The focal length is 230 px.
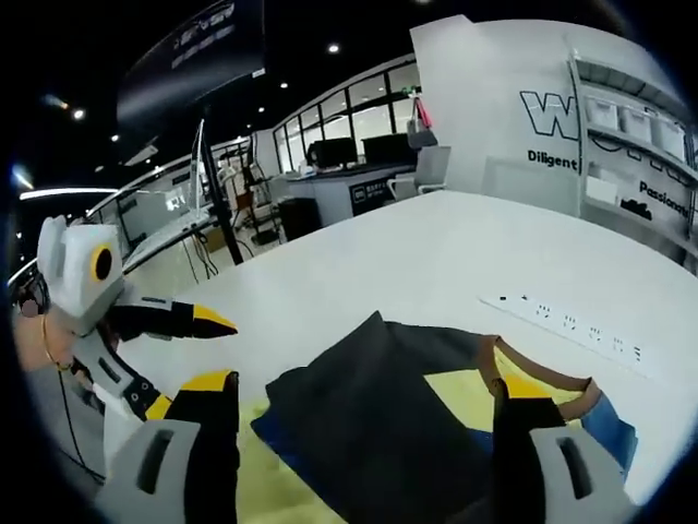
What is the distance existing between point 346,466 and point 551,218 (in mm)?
759

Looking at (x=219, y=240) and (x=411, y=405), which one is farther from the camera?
(x=219, y=240)

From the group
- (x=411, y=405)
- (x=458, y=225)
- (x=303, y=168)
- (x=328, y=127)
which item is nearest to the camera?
(x=411, y=405)

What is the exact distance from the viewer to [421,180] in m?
1.968

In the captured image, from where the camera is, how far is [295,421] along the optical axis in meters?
0.153

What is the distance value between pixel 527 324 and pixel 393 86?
3862 mm

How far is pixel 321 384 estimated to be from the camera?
7.24 inches

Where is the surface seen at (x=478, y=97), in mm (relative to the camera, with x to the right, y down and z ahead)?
(1205, -1787, 1617)

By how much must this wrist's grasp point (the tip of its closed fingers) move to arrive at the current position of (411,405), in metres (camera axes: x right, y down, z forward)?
(0.030, 0.052, 0.033)

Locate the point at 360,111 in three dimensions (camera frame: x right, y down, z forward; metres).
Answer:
(0.000, -2.842, 3.368)

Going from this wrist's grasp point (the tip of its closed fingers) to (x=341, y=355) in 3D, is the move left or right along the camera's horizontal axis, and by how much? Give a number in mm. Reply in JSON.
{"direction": "left", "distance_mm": 29}

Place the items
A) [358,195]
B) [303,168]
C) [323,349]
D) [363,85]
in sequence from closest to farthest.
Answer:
[323,349], [358,195], [303,168], [363,85]

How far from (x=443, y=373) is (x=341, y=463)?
0.116m

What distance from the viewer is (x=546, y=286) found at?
259 mm

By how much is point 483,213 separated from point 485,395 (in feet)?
1.836

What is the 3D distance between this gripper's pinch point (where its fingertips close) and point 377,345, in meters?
0.095

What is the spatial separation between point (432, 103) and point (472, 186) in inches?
41.33

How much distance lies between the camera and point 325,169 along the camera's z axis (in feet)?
8.588

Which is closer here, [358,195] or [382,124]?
[358,195]

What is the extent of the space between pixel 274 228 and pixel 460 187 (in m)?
2.728

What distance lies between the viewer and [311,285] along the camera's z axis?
0.360 metres

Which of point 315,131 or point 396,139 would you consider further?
point 315,131

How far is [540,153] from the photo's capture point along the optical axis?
58.39 inches

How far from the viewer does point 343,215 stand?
7.031ft

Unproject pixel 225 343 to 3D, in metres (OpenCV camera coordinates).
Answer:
(-0.181, 0.095, 0.259)

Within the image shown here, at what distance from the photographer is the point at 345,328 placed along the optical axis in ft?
0.863

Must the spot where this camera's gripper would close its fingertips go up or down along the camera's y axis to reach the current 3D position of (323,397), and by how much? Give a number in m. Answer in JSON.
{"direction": "down", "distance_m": 0.050}
